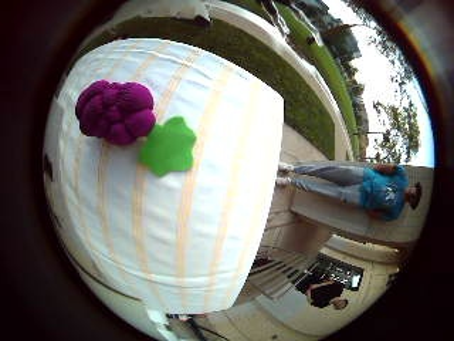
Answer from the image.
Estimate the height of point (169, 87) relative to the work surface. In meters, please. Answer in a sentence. Point (169, 87) is 0.000 meters above the work surface.
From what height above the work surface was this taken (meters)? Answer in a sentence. The lens's height over the work surface is 0.144 meters.
